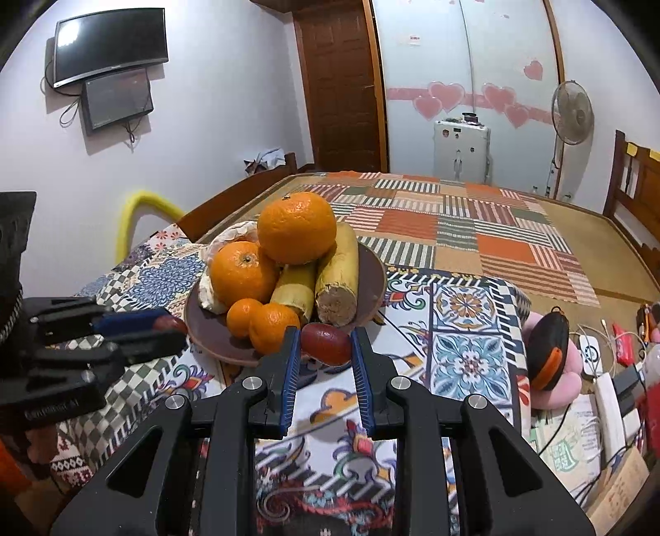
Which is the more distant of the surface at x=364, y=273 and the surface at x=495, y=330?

surface at x=364, y=273

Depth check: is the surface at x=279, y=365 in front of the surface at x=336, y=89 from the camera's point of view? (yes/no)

yes

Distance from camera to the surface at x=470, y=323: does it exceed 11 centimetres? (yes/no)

yes

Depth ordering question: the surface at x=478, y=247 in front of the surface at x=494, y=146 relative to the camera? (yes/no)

yes

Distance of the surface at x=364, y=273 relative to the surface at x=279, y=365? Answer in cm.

16.3

